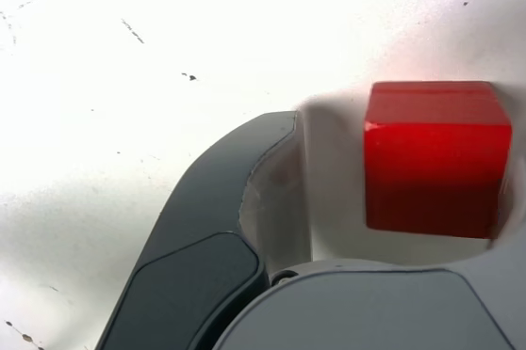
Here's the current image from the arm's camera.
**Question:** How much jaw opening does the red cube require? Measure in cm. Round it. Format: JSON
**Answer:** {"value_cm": 4}

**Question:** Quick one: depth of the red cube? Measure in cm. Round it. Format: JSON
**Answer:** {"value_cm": 10}

